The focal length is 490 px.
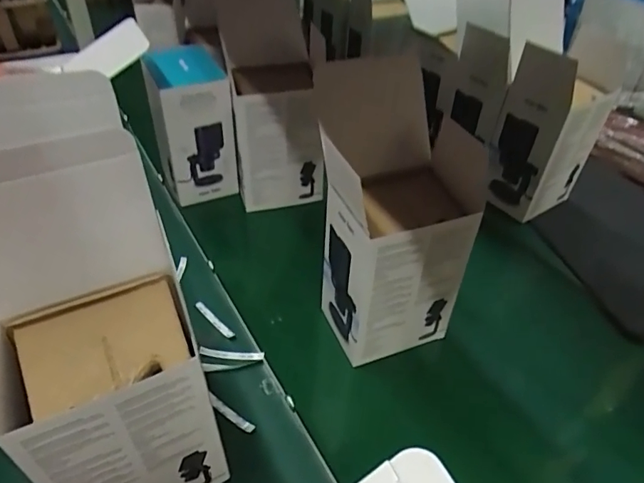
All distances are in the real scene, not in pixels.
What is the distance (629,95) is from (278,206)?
1068mm

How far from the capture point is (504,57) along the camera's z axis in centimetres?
77.5

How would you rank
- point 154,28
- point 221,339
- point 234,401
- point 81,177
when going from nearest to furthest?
point 81,177 < point 234,401 < point 221,339 < point 154,28

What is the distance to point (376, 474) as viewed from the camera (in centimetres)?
27.8

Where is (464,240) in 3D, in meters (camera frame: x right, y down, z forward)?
(0.167, -0.001, 0.582)

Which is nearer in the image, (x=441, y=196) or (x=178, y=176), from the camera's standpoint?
(x=441, y=196)

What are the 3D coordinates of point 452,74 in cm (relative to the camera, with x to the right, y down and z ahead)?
(23.9, -30.7, 91.0)

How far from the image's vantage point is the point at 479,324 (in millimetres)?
846

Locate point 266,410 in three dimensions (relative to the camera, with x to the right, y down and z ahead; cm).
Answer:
(-6.9, 21.1, 61.8)

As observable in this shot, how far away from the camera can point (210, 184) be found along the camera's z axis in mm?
922

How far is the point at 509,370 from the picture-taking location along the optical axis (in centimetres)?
81.9

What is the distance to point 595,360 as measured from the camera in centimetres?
75.7

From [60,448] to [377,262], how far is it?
1.110 ft

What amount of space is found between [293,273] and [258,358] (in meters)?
0.284

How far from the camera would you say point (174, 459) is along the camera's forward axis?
0.471 m

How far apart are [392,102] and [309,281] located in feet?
1.346

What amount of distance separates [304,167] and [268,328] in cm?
30.9

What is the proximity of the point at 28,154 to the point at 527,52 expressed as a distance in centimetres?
66.2

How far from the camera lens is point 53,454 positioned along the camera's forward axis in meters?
0.382

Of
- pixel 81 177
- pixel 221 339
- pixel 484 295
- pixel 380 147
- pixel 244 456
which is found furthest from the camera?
pixel 484 295

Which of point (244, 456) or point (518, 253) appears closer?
point (244, 456)

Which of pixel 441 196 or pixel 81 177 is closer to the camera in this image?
pixel 81 177

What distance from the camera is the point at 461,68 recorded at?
897 mm
